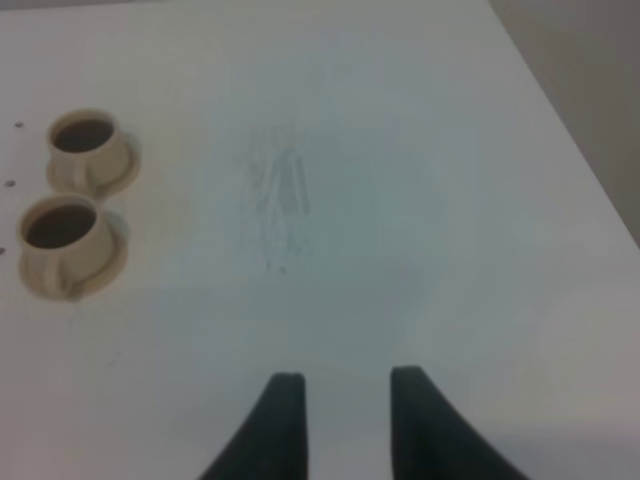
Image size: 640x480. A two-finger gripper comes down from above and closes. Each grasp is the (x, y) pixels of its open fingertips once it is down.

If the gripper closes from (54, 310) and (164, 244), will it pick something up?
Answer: No

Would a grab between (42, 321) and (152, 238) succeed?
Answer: No

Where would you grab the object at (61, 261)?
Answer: [[12, 238], [128, 247]]

